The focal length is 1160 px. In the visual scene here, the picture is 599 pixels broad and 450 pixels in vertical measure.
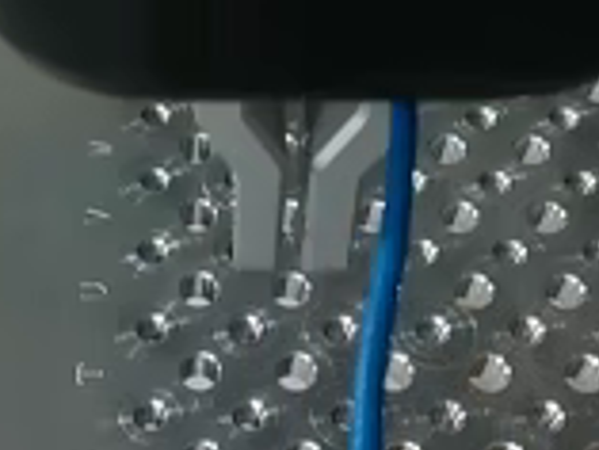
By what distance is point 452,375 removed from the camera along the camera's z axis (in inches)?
9.66

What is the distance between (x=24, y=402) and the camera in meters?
0.23

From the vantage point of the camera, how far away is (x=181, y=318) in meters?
0.25

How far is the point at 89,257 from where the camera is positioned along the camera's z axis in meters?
0.25

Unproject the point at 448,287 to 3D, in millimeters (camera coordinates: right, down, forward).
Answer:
(32, 14, 258)

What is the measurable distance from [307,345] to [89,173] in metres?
0.07

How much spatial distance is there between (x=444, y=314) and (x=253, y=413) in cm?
4.8

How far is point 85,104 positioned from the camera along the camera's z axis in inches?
11.02

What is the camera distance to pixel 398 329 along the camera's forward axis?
0.25 meters

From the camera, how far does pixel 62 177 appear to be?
0.874ft

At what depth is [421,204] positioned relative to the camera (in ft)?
0.89

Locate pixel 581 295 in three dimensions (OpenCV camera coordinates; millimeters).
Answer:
(62, 15, 262)

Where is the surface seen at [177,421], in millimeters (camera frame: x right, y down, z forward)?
(-25, 39, 233)

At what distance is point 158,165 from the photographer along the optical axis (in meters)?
0.27
